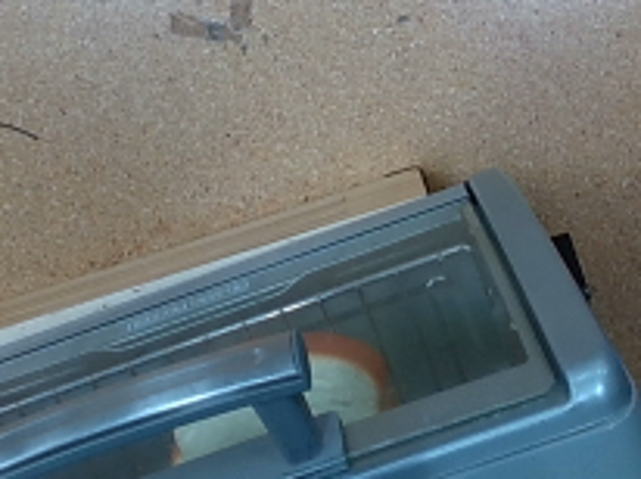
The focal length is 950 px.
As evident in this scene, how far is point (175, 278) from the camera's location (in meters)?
0.492

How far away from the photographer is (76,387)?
1.505ft

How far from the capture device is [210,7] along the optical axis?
515mm

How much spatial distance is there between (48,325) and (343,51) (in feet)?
0.701

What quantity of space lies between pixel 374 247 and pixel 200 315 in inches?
3.49

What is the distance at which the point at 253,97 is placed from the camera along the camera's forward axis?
529 millimetres

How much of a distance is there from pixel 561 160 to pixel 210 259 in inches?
8.10

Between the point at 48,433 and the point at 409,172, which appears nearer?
the point at 48,433

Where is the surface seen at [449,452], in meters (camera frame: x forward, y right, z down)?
(0.319, 0.043, 0.070)

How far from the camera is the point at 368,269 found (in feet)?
1.404

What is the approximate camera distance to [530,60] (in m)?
0.520

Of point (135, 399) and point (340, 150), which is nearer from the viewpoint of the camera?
point (135, 399)

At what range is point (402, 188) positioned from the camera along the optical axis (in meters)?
0.506

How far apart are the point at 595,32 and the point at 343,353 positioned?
23.4 cm

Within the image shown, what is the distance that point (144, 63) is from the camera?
20.68 inches

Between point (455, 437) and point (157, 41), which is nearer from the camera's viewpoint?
point (455, 437)

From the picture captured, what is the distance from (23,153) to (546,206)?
299 mm

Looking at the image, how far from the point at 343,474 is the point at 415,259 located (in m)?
0.123

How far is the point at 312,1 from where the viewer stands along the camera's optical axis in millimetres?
513

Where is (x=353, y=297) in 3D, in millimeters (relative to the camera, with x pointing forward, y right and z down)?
(423, 15, 26)

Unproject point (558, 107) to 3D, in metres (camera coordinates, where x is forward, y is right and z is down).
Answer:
(0.527, 0.133, -0.074)
